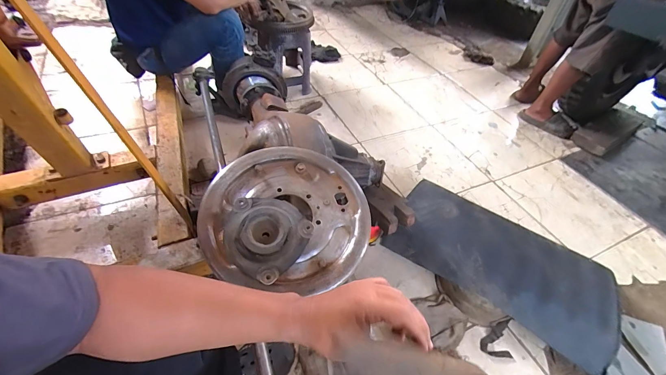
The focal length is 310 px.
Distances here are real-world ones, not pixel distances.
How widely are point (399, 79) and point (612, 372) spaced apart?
1.42 meters

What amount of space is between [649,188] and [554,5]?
95.0 centimetres

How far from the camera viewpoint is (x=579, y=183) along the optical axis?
122.3 cm

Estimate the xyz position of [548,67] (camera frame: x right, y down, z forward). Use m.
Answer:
(0.969, -0.541, 1.401)

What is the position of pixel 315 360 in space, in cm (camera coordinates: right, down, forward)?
(-4.2, 41.3, 74.5)

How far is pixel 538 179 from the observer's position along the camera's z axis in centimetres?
122.9

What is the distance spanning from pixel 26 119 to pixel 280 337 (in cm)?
69.8

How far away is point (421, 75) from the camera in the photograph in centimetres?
170.0

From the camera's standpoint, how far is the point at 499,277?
31.47 inches

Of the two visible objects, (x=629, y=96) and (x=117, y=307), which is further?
(x=629, y=96)

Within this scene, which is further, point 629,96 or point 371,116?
point 629,96

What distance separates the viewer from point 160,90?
110.5 cm

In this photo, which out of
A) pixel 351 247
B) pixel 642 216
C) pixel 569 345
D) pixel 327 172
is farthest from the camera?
pixel 642 216

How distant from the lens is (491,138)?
1.38 meters

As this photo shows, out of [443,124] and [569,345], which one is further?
[443,124]

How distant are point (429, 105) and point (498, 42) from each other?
2.844 feet

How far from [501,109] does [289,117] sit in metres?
1.26

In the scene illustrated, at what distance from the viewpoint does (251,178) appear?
599mm

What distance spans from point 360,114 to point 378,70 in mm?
410

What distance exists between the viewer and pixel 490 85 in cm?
166.0

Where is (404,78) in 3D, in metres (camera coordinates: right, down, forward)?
(0.387, -0.587, 1.681)

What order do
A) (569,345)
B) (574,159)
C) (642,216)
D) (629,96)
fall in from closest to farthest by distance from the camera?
1. (569,345)
2. (642,216)
3. (574,159)
4. (629,96)

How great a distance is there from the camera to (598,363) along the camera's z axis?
2.409 ft
